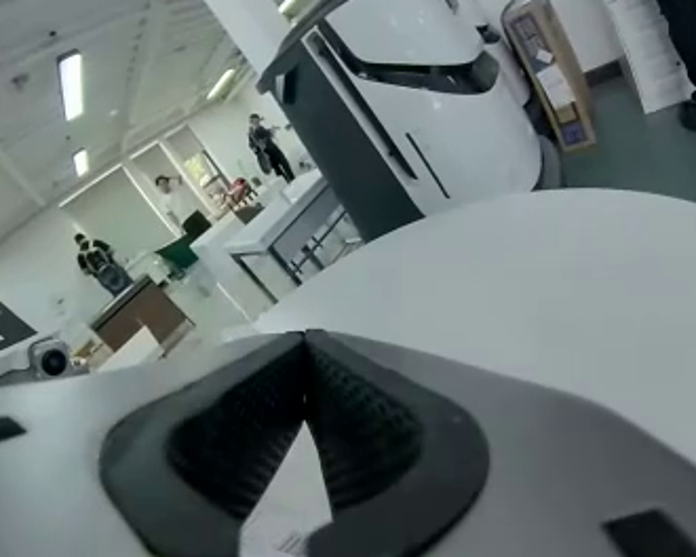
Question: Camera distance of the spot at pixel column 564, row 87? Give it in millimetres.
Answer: 1064 mm.

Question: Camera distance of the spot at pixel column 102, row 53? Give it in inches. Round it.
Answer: 84 in.

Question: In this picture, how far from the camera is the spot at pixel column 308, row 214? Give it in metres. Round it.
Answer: 1.51 m.

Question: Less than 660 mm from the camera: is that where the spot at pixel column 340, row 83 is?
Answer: No.

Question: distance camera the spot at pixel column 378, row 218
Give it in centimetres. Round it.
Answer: 118 cm.

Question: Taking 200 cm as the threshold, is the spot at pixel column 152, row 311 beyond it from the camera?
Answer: Yes.

